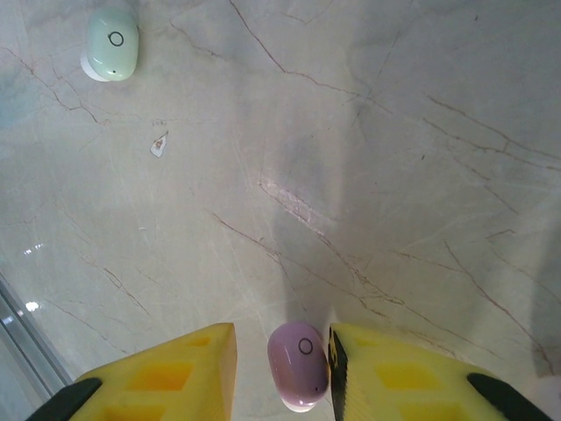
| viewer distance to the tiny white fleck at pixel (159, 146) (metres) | 0.12 |
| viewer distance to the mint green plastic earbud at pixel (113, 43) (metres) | 0.11 |
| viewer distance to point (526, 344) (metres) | 0.07 |
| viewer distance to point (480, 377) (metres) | 0.06 |
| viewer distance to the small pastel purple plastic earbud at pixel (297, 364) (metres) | 0.09 |
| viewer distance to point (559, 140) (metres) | 0.06 |
